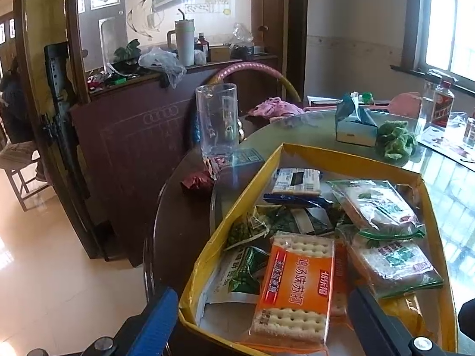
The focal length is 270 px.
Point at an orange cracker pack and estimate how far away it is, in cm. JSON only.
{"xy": [293, 307], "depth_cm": 18.8}
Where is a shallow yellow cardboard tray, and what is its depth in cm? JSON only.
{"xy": [329, 160], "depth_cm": 39.6}
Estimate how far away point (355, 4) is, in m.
1.328
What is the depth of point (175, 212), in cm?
39.0
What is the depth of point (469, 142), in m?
0.651
